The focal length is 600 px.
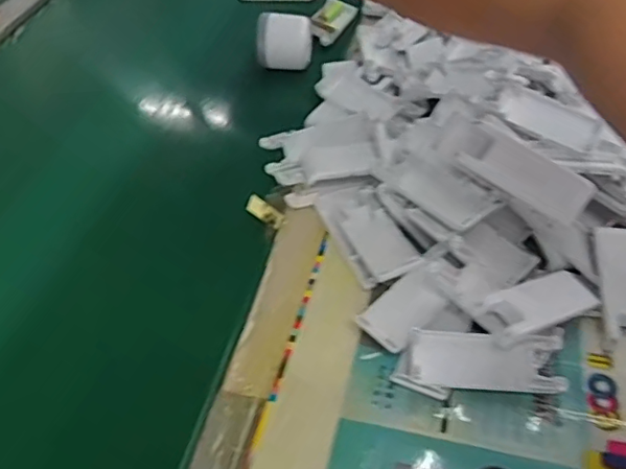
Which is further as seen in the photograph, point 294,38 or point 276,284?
point 294,38

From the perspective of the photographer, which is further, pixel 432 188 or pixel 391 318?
pixel 432 188

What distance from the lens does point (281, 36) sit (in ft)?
2.164

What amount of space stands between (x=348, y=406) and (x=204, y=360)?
23.6cm

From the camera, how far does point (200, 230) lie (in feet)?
2.034

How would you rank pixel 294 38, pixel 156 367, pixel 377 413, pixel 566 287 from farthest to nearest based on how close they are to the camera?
pixel 294 38, pixel 156 367, pixel 566 287, pixel 377 413

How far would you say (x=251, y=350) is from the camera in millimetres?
433

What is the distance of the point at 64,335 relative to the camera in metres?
0.570

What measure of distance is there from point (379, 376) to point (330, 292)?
7.7 centimetres

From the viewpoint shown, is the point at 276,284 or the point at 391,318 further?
the point at 276,284

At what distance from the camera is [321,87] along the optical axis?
0.594m

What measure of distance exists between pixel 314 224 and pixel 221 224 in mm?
147

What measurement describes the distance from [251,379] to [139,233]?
0.255 m

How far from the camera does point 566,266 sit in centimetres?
45.9

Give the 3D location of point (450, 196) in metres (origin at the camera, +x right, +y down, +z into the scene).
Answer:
(0.111, -0.030, 0.470)

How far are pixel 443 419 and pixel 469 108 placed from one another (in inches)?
9.83

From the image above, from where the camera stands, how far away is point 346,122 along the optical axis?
564 mm

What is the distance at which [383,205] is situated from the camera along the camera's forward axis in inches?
19.47

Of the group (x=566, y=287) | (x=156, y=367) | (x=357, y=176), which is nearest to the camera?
(x=566, y=287)

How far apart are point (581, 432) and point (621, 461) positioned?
0.092 ft

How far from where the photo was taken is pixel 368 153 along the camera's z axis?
20.91 inches

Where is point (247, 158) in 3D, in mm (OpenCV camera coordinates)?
(-67, -79, 623)

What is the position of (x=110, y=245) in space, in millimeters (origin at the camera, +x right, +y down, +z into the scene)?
(-197, 11, 603)
